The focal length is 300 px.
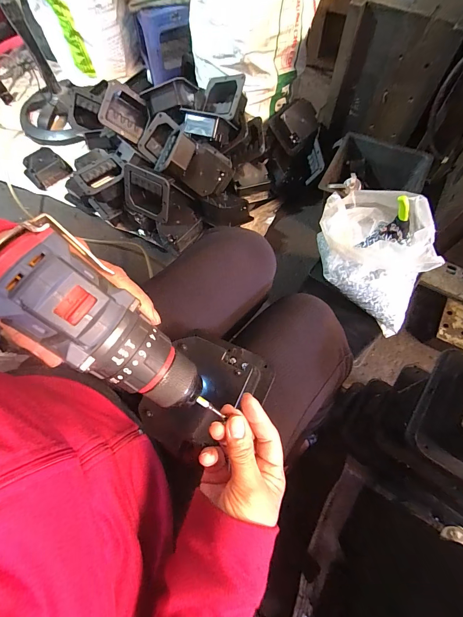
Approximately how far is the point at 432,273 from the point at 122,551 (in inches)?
37.17

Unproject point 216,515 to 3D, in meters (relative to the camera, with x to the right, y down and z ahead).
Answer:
(-0.011, 0.160, 0.232)

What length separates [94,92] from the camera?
1131mm

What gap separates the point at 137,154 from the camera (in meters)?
0.938

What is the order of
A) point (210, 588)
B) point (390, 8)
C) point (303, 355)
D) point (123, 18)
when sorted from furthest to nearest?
point (123, 18)
point (390, 8)
point (303, 355)
point (210, 588)

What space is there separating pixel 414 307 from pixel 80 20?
165.4 centimetres

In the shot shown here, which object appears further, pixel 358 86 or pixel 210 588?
pixel 358 86

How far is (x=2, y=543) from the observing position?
6.26 inches

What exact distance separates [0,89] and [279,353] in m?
1.786

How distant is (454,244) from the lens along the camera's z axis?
79.9 centimetres

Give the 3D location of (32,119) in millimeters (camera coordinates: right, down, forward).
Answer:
(-846, -805, 1275)

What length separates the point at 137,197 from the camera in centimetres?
91.2

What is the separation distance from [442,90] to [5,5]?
136.9 centimetres

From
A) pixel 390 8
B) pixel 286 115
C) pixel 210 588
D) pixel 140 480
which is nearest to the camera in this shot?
pixel 210 588

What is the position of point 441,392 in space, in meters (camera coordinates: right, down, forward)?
(0.258, 0.103, 0.369)

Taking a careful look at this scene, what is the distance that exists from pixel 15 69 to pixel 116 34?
59.9cm

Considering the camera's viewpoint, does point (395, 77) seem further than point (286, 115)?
No

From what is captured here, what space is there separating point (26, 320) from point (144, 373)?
0.241 feet

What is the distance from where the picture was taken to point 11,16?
3.306 ft

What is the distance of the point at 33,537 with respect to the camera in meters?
0.167

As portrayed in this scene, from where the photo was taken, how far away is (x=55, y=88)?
4.196 ft

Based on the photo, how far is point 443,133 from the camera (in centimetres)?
85.8

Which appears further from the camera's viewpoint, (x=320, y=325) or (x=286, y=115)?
(x=286, y=115)
